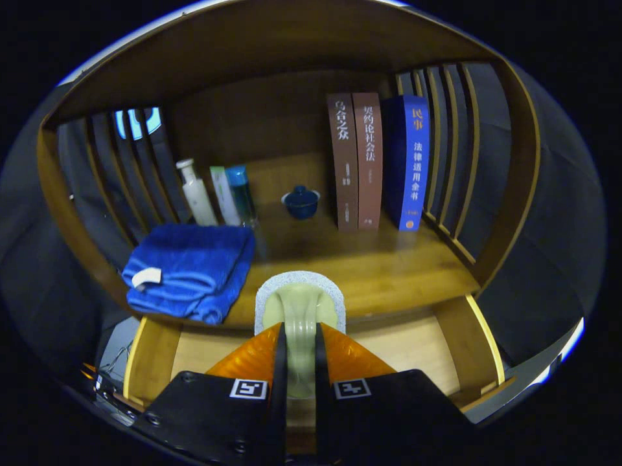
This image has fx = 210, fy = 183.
Ignore everything else; how wide is the small blue lidded cup in cm? Answer in JSON.
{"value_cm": 7.6}
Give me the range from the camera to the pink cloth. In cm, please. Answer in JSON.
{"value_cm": null}
Give the pixel coordinates of the wooden drawer. Answer in JSON.
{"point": [149, 362]}
